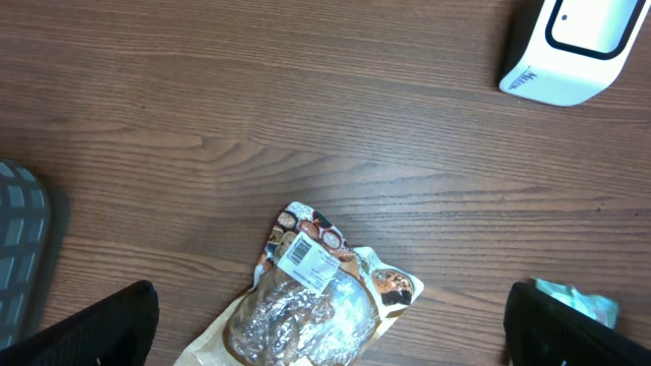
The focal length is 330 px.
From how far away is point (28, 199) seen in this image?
0.932 feet

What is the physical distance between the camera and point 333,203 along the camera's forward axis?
0.35 metres

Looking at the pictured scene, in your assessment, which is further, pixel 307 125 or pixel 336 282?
pixel 307 125

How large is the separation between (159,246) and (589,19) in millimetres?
465

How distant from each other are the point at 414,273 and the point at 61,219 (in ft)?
1.23

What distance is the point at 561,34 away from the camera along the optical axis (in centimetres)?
29.7

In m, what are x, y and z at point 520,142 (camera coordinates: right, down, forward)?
(0.209, -0.045, 0.356)

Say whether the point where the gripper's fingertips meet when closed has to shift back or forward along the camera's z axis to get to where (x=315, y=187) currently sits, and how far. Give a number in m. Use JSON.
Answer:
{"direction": "forward", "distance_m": 0.255}

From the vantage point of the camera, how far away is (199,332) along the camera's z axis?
336 mm

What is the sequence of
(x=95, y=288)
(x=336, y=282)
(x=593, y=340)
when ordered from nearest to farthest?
(x=593, y=340), (x=336, y=282), (x=95, y=288)

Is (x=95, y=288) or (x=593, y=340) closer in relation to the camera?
(x=593, y=340)

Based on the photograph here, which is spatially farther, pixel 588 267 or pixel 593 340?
pixel 588 267

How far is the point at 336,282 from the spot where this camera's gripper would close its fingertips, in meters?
0.22

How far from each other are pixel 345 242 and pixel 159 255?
0.19m

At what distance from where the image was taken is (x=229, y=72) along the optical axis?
1.180 ft

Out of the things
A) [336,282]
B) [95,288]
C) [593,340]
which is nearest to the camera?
[593,340]

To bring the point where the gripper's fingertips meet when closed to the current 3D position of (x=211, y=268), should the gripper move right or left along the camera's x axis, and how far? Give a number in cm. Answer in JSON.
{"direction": "left", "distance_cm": 12.0}

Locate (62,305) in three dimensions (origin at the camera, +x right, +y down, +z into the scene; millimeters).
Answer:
(-273, 125, 337)

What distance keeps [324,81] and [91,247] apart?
303 mm

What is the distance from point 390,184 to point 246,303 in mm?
191

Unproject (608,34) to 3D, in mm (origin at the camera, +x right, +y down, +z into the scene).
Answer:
(253, -135, 294)

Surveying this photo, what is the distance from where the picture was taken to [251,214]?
1.138 feet

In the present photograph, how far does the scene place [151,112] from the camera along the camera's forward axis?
0.35 meters

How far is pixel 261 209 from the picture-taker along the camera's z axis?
0.35 meters

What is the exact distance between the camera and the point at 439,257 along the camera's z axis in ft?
1.13

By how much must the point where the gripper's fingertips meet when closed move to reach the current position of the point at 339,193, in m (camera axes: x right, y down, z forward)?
(0.013, -0.024, 0.254)

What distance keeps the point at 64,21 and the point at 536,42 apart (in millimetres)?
490
